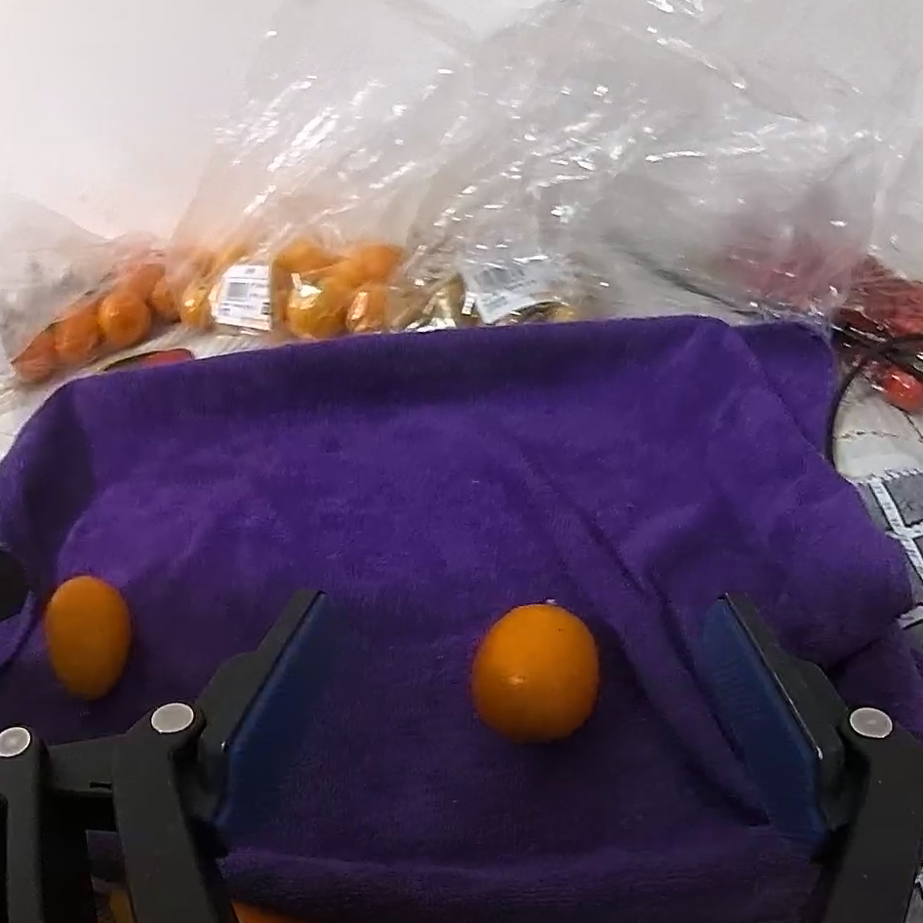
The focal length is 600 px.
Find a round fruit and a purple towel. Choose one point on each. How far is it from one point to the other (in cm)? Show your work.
Round fruit: at (535, 664), depth: about 13.5 cm
Purple towel: at (637, 470), depth: about 21.9 cm
Offset across the image: about 5.7 cm
Depth offset = 21.9 - 13.5 = 8.4 cm
Straight-line distance = sqrt(offset across the image^2 + depth offset^2) = sqrt(5.7^2 + 8.4^2) = 10.2 cm
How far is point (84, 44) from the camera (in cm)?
29.0
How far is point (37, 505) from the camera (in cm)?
20.1
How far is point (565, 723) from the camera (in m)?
0.133
